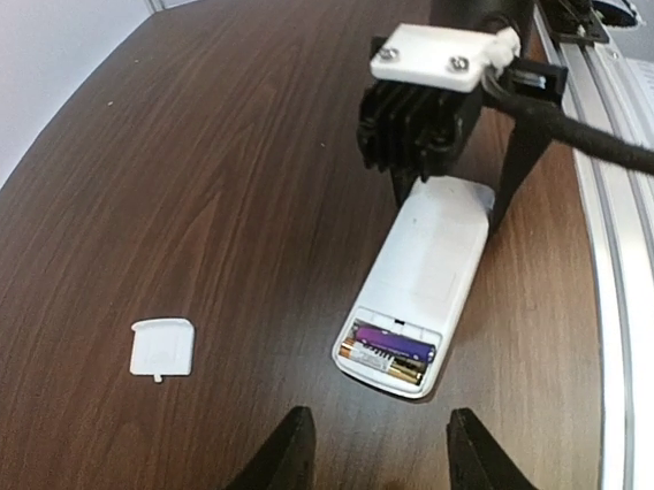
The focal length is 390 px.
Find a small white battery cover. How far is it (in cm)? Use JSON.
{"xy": [164, 341], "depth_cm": 21.7}
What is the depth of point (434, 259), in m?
0.21
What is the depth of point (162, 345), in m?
0.21
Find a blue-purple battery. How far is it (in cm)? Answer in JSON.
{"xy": [402, 346], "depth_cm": 18.7}
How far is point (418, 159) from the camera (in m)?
0.12
